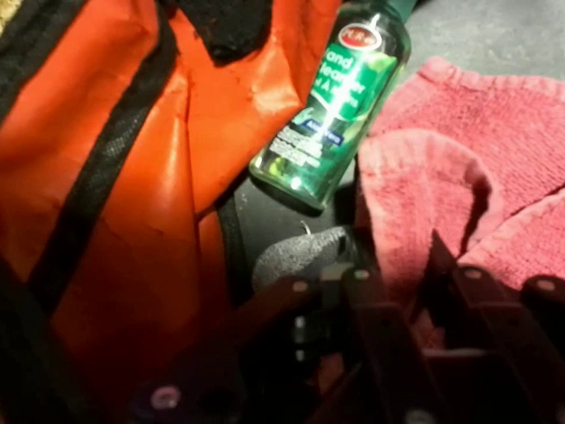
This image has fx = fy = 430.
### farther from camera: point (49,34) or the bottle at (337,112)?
The bottle at (337,112), by depth.

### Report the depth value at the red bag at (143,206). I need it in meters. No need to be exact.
Approximately 0.17 meters.

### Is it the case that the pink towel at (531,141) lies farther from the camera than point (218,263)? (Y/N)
N

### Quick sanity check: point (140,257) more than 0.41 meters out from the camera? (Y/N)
N

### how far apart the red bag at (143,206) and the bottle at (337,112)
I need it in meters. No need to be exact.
Approximately 0.09 meters.

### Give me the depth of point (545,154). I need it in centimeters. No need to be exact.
Looks like 16 centimeters.

